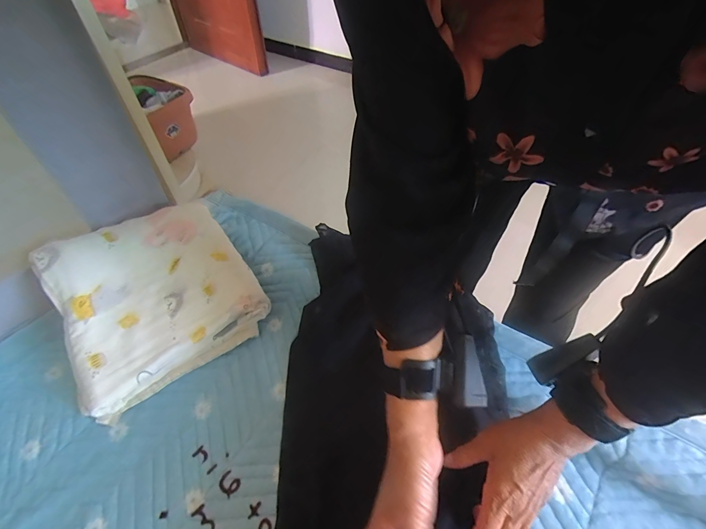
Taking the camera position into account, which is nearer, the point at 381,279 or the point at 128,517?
the point at 381,279

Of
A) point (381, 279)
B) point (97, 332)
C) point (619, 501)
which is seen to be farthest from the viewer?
point (97, 332)

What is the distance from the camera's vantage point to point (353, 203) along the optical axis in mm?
306

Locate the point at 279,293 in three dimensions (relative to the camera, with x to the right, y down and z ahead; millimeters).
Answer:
(-119, 46, 546)

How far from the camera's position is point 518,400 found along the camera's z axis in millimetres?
428

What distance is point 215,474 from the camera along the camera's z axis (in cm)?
40.9

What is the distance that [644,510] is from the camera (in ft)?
1.240

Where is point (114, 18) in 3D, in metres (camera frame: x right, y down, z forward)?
(-0.694, -0.718, 0.985)

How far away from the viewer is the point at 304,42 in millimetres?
2064

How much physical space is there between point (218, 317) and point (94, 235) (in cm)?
22.6

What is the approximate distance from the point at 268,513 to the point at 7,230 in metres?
0.463

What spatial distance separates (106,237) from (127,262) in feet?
0.166

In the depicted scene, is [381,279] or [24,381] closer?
[381,279]

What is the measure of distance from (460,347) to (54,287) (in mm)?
507

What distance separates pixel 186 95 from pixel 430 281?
56.72 inches

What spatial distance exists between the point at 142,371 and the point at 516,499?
43.9cm

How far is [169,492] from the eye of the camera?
1.315ft

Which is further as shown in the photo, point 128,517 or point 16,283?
point 16,283

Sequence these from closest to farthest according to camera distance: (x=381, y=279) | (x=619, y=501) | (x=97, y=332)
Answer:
(x=381, y=279)
(x=619, y=501)
(x=97, y=332)

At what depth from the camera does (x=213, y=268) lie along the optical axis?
1.700ft

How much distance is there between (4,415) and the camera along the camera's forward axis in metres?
0.450

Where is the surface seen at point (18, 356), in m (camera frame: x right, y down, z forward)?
(-0.481, 0.133, 0.487)

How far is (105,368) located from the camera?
42.1 cm
